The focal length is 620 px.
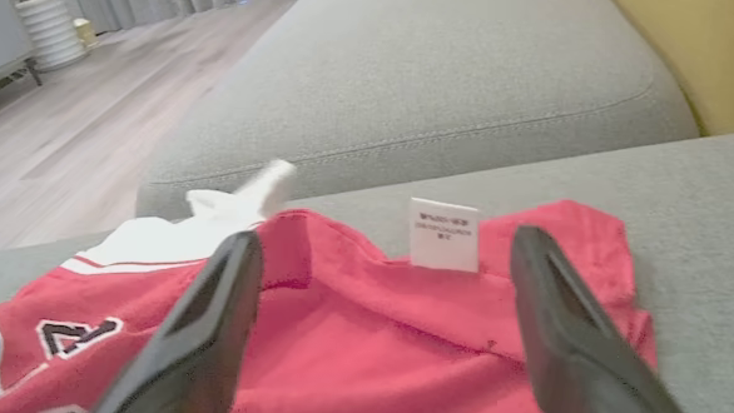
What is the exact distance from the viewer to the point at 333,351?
9.76 inches

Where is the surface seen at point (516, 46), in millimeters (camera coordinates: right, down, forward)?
(149, -159, 610)

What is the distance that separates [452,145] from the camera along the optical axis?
1.783 feet

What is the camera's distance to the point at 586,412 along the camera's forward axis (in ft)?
0.242

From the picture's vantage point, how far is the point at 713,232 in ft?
0.867

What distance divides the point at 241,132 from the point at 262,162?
0.057 metres

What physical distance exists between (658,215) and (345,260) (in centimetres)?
14.9

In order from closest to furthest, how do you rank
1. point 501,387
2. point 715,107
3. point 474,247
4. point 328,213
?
point 501,387, point 474,247, point 328,213, point 715,107

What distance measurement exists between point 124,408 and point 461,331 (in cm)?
16.5

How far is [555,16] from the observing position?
0.678 meters

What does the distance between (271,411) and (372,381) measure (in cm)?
3.9

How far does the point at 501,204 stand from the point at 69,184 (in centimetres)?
162.8

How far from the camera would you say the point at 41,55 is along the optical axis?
10.422ft

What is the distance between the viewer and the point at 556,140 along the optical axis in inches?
20.57

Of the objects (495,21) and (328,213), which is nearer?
(328,213)

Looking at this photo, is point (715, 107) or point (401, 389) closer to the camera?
point (401, 389)

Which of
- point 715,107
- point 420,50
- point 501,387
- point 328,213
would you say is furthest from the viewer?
point 420,50

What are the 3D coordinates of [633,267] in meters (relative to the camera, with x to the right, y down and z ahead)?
(0.103, 0.024, 0.237)

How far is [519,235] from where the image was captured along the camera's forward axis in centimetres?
10.2

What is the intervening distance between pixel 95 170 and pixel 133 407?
182.1cm

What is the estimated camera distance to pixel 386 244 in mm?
323

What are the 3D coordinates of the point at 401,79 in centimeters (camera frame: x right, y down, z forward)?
(3.4, -12.7, 61.5)

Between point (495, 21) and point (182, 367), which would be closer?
point (182, 367)
